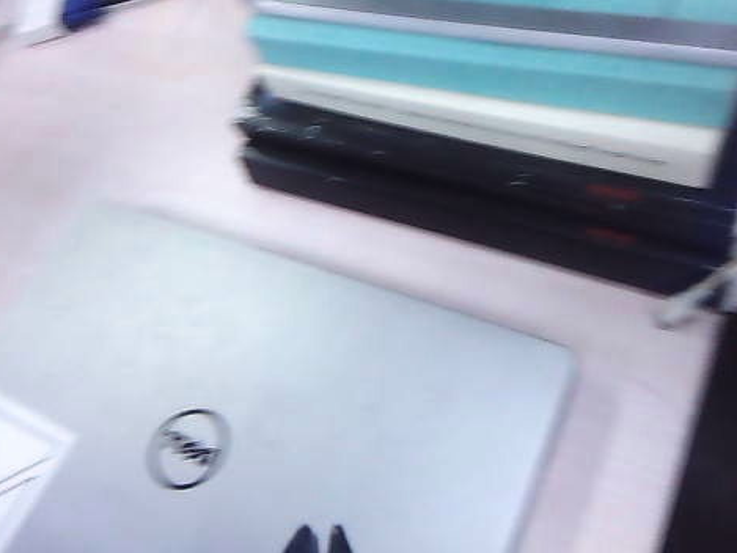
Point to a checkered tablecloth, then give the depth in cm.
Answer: I don't see a checkered tablecloth.
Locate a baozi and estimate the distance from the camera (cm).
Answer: There isn't a baozi in this view.
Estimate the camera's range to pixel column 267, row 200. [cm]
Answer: It's roughly 45.9 cm from the lens.
